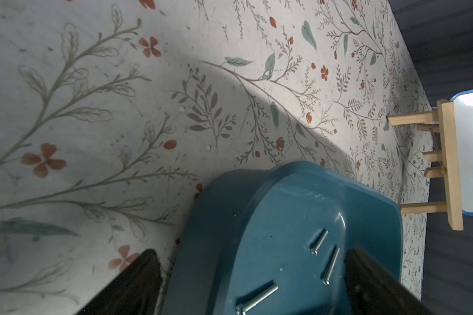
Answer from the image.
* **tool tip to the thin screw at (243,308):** 94 millimetres.
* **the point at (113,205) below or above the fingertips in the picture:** Above.
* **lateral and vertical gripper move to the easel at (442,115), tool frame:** Right by 297 millimetres and down by 30 millimetres.
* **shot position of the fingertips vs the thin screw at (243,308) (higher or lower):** Higher.
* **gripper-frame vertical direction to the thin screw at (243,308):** Down.
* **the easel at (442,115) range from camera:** 328 millimetres.
